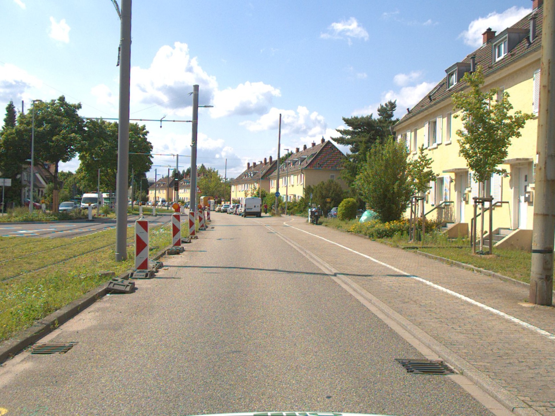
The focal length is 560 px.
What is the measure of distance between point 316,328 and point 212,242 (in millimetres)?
15434

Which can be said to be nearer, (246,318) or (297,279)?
(246,318)

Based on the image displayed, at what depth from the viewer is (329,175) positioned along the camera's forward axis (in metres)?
77.5

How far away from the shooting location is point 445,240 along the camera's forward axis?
2103cm

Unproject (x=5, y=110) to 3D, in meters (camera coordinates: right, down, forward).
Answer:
(-29.86, -10.24, 60.82)

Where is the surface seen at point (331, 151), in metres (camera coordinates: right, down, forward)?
(7.58, -7.56, 78.85)

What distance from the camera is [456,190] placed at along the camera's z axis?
84.9 ft

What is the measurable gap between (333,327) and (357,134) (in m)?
69.0

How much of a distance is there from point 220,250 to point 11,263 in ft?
21.0

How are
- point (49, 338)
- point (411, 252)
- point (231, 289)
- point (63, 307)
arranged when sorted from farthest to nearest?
point (411, 252), point (231, 289), point (63, 307), point (49, 338)

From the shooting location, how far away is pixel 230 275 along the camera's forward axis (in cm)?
1183

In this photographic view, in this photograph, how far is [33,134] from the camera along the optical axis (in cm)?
4133

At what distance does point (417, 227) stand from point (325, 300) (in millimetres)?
17926

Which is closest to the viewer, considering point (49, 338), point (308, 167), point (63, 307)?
point (49, 338)

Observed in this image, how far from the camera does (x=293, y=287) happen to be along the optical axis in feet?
33.9

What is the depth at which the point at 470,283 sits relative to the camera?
11.1 meters

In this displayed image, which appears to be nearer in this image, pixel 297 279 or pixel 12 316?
pixel 12 316

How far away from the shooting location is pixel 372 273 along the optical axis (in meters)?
12.6

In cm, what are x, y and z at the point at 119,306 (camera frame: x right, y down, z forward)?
(-241, 142, 849)

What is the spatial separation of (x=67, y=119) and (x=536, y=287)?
46.0 m

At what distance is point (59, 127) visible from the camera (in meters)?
48.1

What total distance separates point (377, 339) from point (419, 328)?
831mm

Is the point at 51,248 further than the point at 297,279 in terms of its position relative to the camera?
Yes
